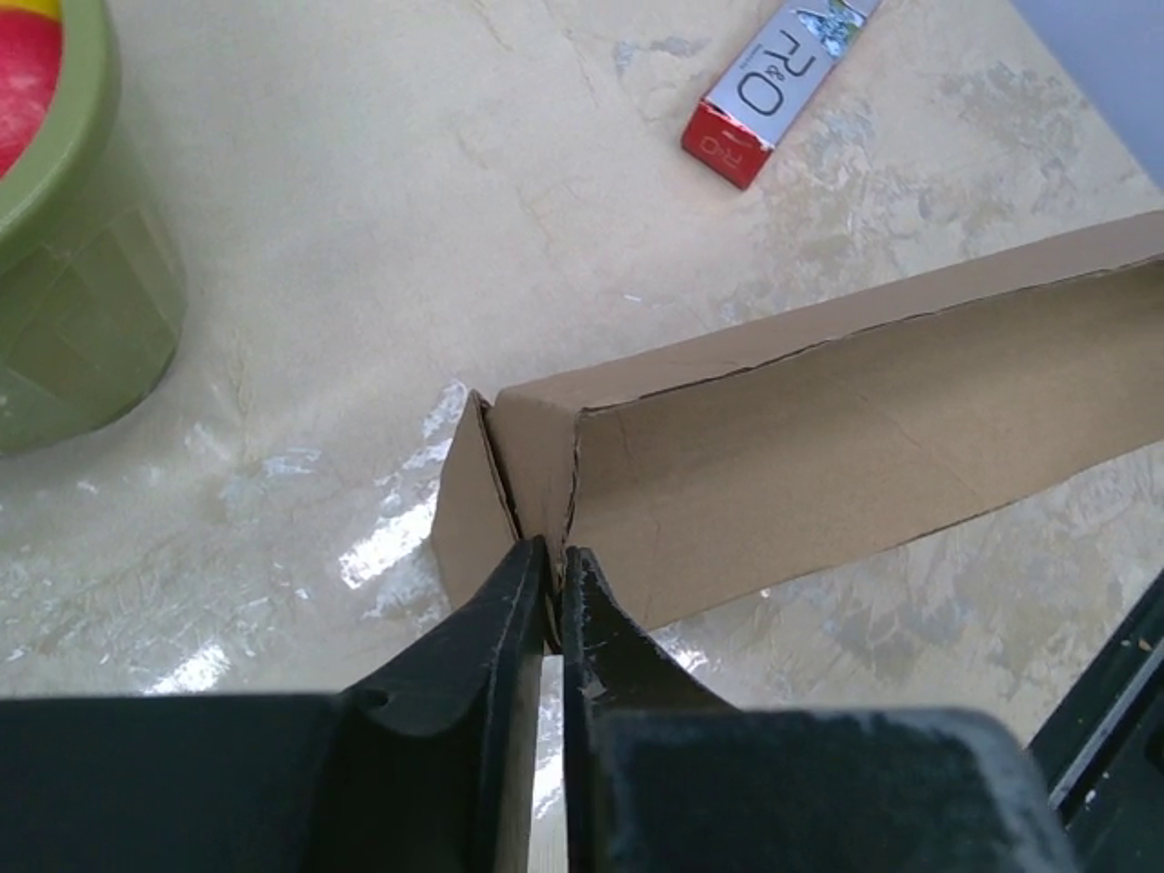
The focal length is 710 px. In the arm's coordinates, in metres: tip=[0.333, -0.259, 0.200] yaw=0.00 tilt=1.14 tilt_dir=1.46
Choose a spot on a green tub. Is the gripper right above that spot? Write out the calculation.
Green tub: pixel (91, 273)
Spot straight below the gripper: (472, 608)
Error right in the image ≈ -0.126 m
Error up in the image ≈ 0.088 m
Image right, in the arm's axes = (cos(yaw), sin(yaw)) = (cos(0.00), sin(0.00)) = (1.000, 0.000)
Image up, in the arm's axes = (-sin(yaw), cos(yaw)) = (0.000, 1.000)
Move = error right · image right + error up · image up = -0.126 · (1.000, 0.000) + 0.088 · (0.000, 1.000) = (-0.126, 0.088) m
Target = tip + move = (0.333, -0.259) + (-0.126, 0.088) = (0.207, -0.171) m
Distance to move = √((-0.126)² + 0.088²) = 0.154 m
Lined up (within 0.02 m)? 0.154 ≥ 0.02, so no
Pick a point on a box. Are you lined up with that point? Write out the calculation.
Box: pixel (753, 104)
Spot straight below the gripper: (472, 608)
Error right in the image ≈ 0.136 m
Error up in the image ≈ 0.270 m
Image right, in the arm's axes = (cos(yaw), sin(yaw)) = (cos(0.00), sin(0.00)) = (1.000, 0.000)
Image up, in the arm's axes = (-sin(yaw), cos(yaw)) = (0.000, 1.000)
Move = error right · image right + error up · image up = 0.136 · (1.000, 0.000) + 0.270 · (0.000, 1.000) = (0.136, 0.270) m
Target = tip + move = (0.333, -0.259) + (0.136, 0.270) = (0.469, 0.011) m
Distance to move = √(0.136² + 0.270²) = 0.302 m
Lined up (within 0.02 m)? 0.302 ≥ 0.02, so no
